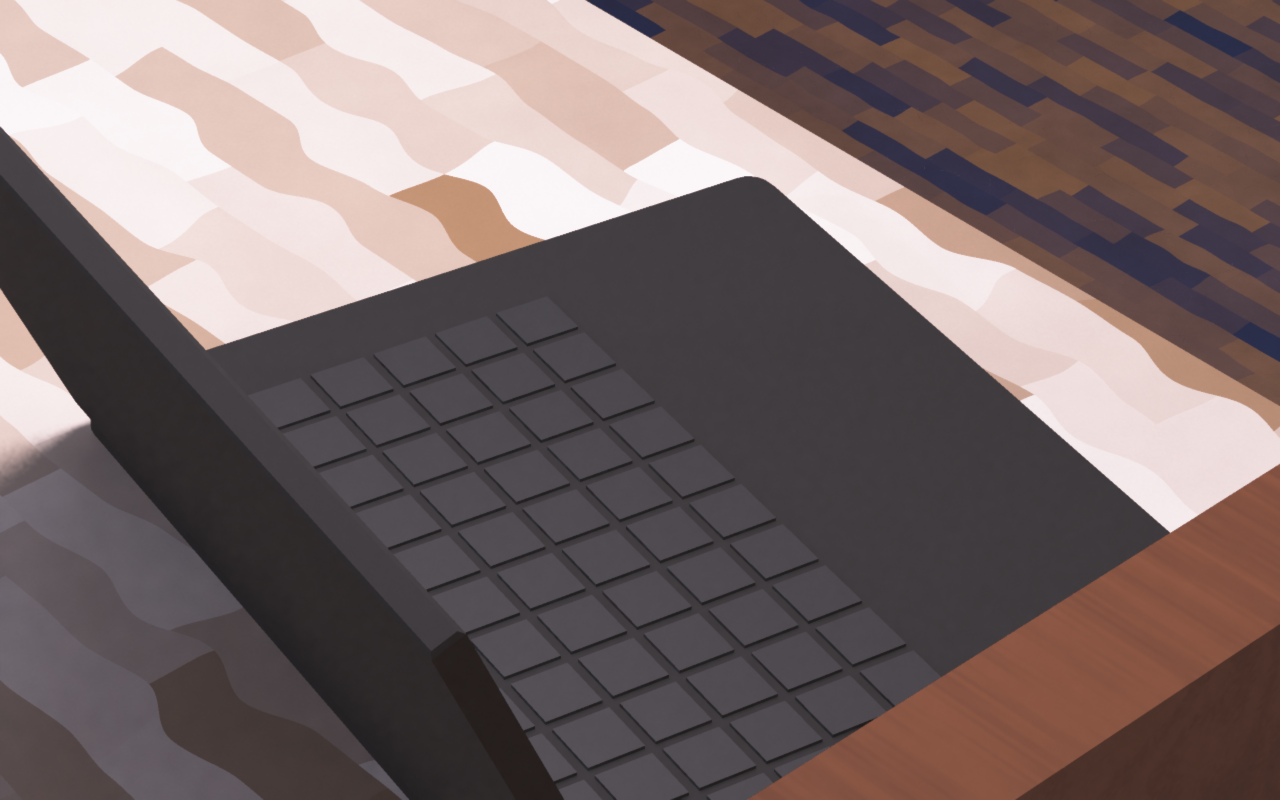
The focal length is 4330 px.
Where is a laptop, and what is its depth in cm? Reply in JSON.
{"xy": [588, 491], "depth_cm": 110.6}
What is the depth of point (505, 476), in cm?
110.8
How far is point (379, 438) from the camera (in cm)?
111.8
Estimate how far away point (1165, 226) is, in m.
2.924
